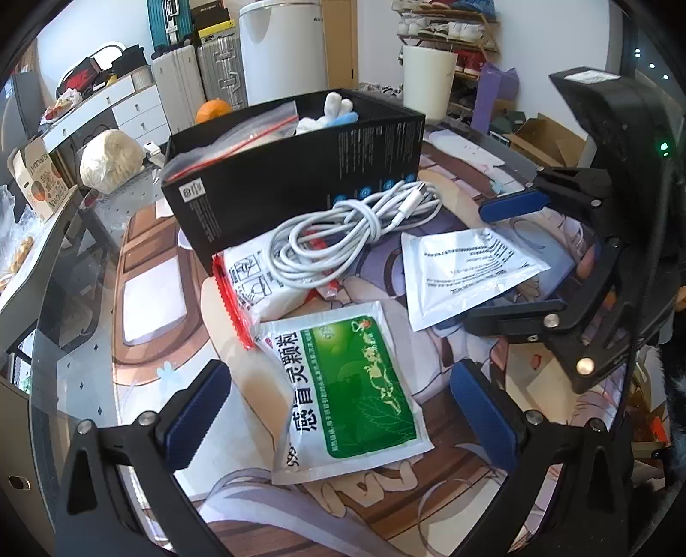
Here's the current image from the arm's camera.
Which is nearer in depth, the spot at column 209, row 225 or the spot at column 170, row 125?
The spot at column 209, row 225, by the look of it.
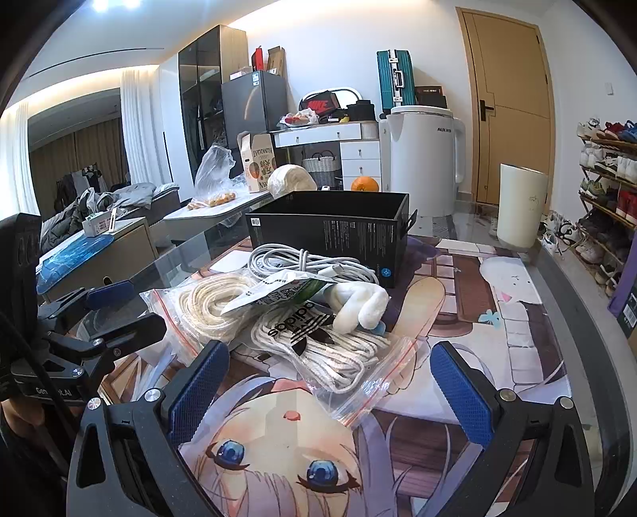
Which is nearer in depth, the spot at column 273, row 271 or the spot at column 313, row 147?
The spot at column 273, row 271, by the look of it.
